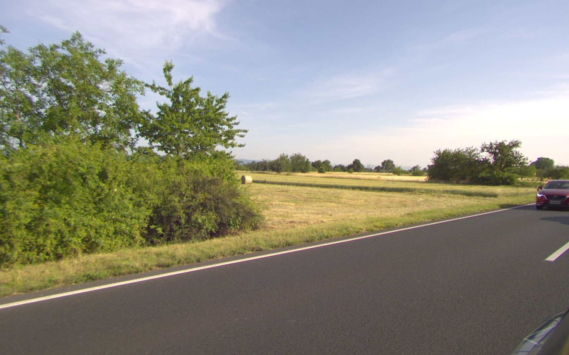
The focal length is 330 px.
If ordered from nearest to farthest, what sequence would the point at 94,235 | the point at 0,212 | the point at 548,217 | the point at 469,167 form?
the point at 0,212, the point at 94,235, the point at 548,217, the point at 469,167

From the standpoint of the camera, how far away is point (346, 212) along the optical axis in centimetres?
1925

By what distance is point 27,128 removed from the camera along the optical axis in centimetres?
1623

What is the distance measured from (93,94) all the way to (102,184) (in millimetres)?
12275

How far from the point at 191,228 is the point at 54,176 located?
10.6 ft

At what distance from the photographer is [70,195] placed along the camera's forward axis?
7.15m

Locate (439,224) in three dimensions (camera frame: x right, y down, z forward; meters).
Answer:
(4.96, 1.45, 10.93)

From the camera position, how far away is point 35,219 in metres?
6.52

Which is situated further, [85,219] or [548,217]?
[548,217]

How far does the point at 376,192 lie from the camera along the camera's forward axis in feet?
123

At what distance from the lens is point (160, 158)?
15.2 metres

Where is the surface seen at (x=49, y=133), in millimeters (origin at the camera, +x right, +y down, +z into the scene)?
(-11004, -1991, 14959)

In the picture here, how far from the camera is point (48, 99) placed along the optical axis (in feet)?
61.1

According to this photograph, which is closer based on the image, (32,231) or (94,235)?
(32,231)

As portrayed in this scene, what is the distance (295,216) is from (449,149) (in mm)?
67565

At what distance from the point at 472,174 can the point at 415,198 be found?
46.4 metres

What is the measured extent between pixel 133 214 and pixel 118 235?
3.39ft

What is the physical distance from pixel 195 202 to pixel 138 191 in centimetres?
144

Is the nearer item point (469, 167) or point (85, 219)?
point (85, 219)

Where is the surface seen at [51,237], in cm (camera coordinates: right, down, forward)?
(-446, 110, 613)

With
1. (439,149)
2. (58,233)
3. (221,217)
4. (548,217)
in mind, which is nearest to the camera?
(58,233)

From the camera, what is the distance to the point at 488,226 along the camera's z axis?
412 inches

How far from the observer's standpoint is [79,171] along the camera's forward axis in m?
6.15
